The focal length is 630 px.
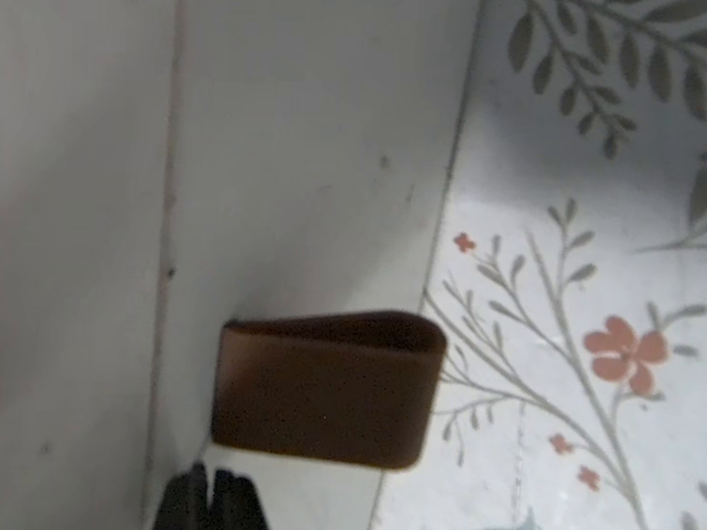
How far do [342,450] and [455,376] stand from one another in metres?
0.054

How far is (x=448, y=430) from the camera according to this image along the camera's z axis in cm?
15.6

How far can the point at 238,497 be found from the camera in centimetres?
9.1

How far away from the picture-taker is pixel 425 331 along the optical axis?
103 millimetres

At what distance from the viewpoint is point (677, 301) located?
12.3cm

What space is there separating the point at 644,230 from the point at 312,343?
0.208 feet

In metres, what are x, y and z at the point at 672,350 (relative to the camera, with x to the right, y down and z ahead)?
(0.052, 0.012, 0.126)

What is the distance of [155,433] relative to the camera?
89 mm

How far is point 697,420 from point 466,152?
0.187 ft

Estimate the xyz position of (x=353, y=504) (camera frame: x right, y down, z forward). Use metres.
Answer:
(-0.002, 0.051, 0.163)

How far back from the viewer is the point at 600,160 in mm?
122

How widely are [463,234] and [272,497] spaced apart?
63 millimetres

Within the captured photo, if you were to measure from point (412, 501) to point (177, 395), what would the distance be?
0.093 metres

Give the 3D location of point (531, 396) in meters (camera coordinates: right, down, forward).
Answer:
(0.034, 0.023, 0.143)

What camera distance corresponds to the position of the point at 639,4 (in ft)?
0.367

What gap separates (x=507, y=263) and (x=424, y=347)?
0.043 m

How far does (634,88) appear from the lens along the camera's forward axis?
116 millimetres

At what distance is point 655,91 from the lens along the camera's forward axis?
4.51 inches
